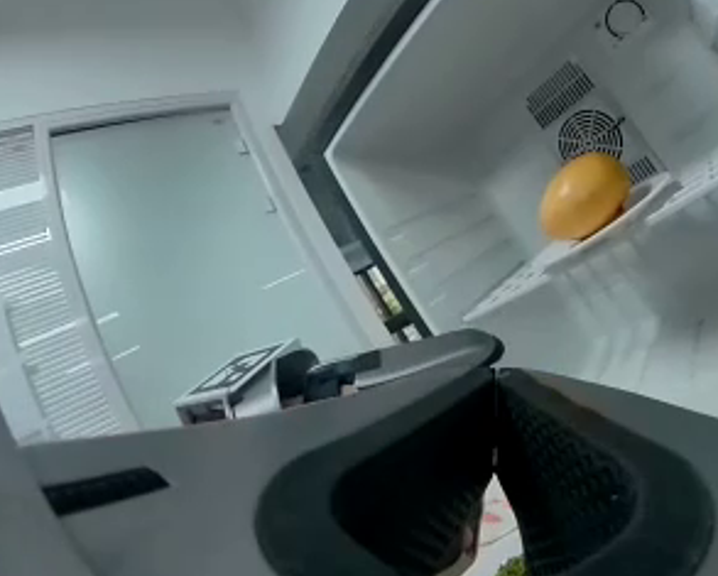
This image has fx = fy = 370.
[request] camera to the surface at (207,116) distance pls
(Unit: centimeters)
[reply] Approximately 180.9 centimeters.
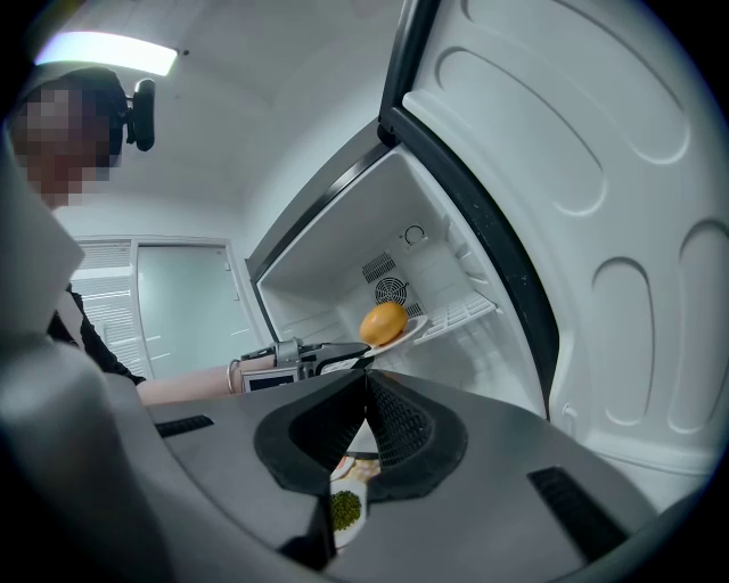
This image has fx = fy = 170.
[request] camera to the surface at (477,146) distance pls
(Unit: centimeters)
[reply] Approximately 8.7 centimeters.
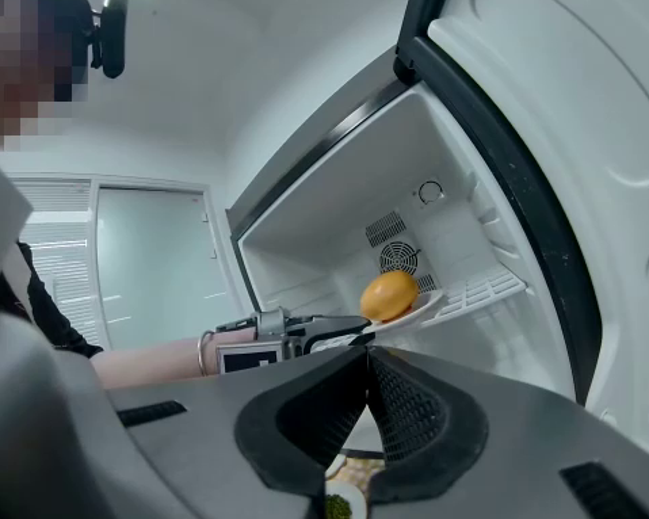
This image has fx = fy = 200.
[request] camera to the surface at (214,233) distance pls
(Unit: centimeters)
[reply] Approximately 169.6 centimeters.
